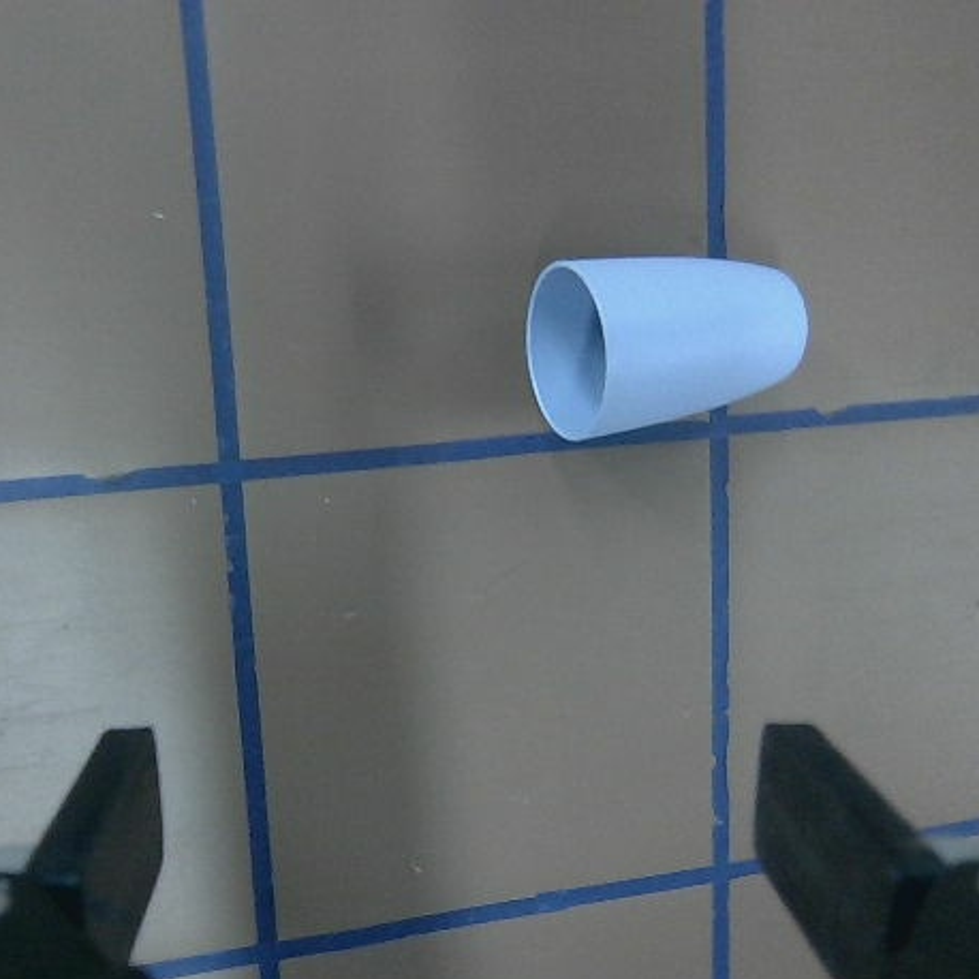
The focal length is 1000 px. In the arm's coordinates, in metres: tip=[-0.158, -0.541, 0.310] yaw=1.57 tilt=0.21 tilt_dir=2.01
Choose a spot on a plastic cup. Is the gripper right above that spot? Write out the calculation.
Plastic cup: pixel (635, 340)
Where the gripper would land: (295, 517)
Error right in the image ≈ 0.134 m
Error up in the image ≈ 0.077 m
Image right, in the arm's axes = (cos(yaw), sin(yaw)) = (cos(1.57), sin(1.57)) = (0.001, 1.000)
Image up, in the arm's axes = (-sin(yaw), cos(yaw)) = (-1.000, 0.001)
Move = error right × image right + error up × image up = 0.134 × (0.001, 1.000) + 0.077 × (-1.000, 0.001) = (-0.077, 0.134) m
New position = tip + move = (-0.158, -0.541) + (-0.077, 0.134) = (-0.235, -0.407) m
Distance to move = √((-0.077)² + 0.134²) = 0.155 m
Lined up (within 0.02 m)? 0.155 ≥ 0.02, so no
